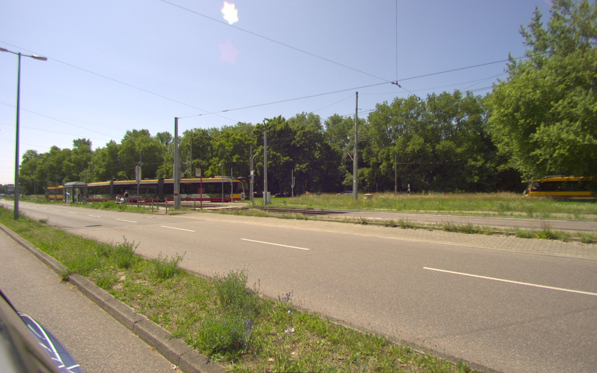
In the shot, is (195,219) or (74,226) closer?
(74,226)

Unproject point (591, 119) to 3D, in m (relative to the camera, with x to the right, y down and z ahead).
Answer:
(24.58, -5.31, 25.59)

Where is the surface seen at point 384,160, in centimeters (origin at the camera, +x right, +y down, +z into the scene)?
(2087, -563, 7177)

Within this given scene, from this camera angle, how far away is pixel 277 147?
6026 centimetres

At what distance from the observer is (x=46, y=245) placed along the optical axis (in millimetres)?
8071

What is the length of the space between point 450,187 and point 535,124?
3921 cm

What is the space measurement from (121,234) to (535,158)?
35.0 meters

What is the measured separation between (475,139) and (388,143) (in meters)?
18.5

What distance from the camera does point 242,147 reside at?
6438cm

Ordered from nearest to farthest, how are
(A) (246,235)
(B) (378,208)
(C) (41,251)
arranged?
(C) (41,251)
(A) (246,235)
(B) (378,208)

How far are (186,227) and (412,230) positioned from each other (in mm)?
9525

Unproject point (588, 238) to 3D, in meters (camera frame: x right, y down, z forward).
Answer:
(8.19, 1.43, 8.63)

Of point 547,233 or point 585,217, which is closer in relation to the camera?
point 547,233

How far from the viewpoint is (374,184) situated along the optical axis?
2939 inches

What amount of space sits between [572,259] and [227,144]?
64.6 meters

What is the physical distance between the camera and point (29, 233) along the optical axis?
36.0 feet

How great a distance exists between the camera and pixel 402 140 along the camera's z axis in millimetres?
68328

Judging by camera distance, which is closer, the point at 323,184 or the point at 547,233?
the point at 547,233

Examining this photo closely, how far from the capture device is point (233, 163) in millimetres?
69783

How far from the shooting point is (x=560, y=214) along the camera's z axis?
54.1 feet

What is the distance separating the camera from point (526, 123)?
29.4 metres

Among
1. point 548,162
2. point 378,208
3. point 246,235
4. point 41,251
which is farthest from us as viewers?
point 548,162

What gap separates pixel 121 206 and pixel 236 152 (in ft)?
122
